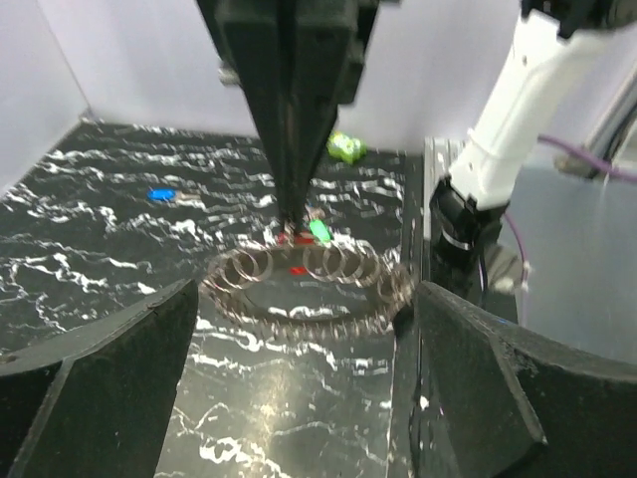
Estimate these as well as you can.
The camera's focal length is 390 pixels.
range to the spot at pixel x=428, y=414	45 centimeters
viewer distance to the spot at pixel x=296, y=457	42 centimeters
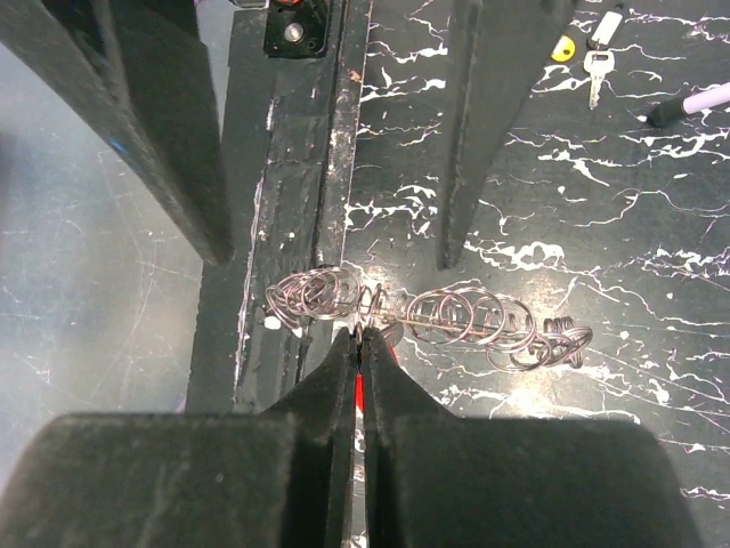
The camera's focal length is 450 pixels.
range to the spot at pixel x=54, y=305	52 centimeters
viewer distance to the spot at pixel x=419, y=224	43 centimeters
